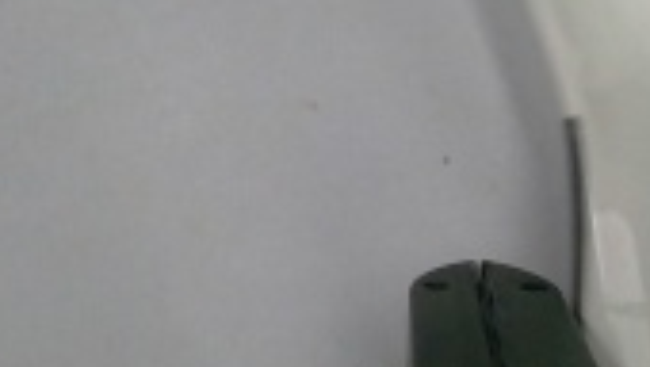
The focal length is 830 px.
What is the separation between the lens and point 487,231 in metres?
0.113

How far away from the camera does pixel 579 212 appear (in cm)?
11.3

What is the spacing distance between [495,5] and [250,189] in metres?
0.046

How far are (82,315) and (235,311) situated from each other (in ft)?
0.070

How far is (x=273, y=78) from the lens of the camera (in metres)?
0.127

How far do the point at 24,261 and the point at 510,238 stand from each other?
6.8 cm

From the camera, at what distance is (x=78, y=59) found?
0.132 metres

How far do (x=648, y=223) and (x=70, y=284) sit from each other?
0.081 metres

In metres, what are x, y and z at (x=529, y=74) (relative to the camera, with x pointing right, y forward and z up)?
(0.030, 0.121, 0.016)

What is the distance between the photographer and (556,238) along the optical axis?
0.112 m

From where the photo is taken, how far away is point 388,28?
0.418 ft

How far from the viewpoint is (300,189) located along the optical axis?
119mm

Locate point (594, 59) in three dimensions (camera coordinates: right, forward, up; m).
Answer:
(0.040, 0.121, 0.018)

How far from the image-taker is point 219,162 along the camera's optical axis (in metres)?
0.122

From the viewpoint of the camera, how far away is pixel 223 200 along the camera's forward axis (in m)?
0.120

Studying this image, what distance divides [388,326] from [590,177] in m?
0.035

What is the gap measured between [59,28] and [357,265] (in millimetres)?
61

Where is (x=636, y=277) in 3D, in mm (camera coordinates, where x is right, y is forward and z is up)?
(42, 108, -12)
